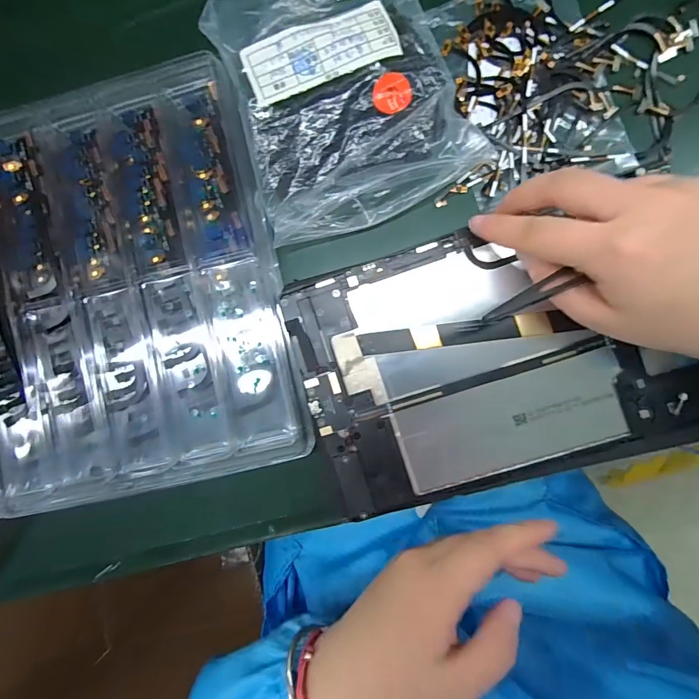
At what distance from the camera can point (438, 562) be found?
0.201 metres

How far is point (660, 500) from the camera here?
2.843ft

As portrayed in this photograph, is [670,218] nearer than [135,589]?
Yes

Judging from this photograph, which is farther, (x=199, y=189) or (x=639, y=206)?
(x=199, y=189)

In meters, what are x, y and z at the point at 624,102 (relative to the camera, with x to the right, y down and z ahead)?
(0.174, -0.158, 0.253)

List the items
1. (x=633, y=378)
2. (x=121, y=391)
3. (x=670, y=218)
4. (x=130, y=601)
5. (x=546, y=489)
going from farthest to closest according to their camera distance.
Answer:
1. (x=130, y=601)
2. (x=546, y=489)
3. (x=121, y=391)
4. (x=633, y=378)
5. (x=670, y=218)

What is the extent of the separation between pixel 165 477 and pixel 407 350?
0.176 metres

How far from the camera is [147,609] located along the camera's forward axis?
80.0 centimetres

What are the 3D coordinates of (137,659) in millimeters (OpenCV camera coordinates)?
(-422, 611, 780)

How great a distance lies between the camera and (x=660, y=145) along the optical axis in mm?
253

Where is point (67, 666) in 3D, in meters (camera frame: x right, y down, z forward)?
(-0.447, 0.500, 0.618)

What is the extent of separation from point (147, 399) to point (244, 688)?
0.609 ft

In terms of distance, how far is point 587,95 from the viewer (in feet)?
0.830

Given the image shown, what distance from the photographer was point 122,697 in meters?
0.754

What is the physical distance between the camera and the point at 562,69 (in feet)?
0.829

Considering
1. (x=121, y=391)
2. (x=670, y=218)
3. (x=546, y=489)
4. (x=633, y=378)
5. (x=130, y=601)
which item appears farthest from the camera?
(x=130, y=601)

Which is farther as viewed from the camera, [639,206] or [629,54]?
[629,54]

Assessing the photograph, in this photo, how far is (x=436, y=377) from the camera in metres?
0.241

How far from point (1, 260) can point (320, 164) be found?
8.94 inches

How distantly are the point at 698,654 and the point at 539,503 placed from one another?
0.438ft

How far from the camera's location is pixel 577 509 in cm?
36.9

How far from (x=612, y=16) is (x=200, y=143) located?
28.0cm

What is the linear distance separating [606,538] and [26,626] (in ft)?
2.558
